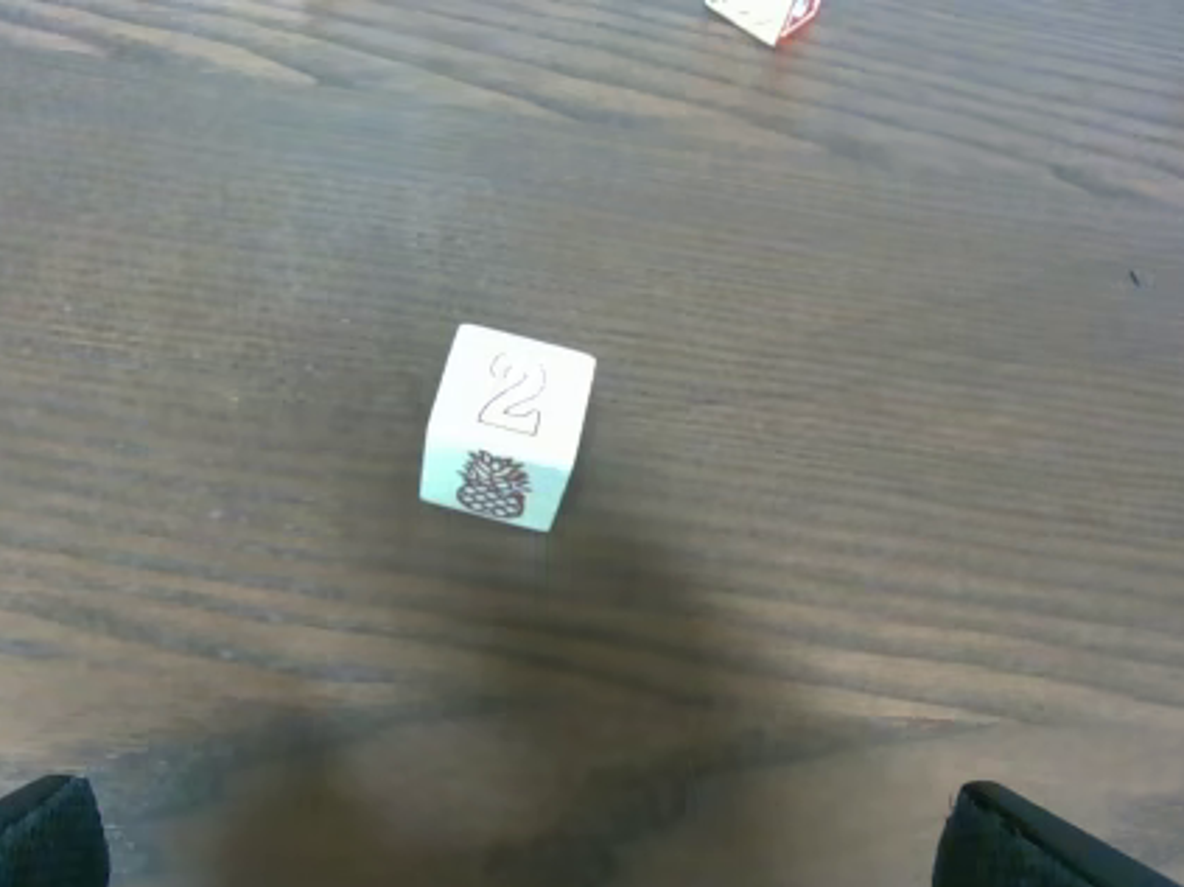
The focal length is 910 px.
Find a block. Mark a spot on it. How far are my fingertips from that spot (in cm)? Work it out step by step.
Where the fingertips would meet: pixel (504, 825), depth ~ 9.5 cm
Block: pixel (510, 409), depth ~ 18.2 cm
Ahead = object depth - fingertip depth = 18.2 - 9.5 = 8.7 cm
Right of the fingertips ~ 0.0 cm
Down from the fingertips ~ -5.2 cm
Distance = sqrt(ahead**2 + right**2 + down**2) = sqrt(8.7**2 + 0.0**2 + (-5.2)**2) = 10.1 cm
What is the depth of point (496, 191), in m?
0.256
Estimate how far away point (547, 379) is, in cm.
18.7
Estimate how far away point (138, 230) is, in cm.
23.1
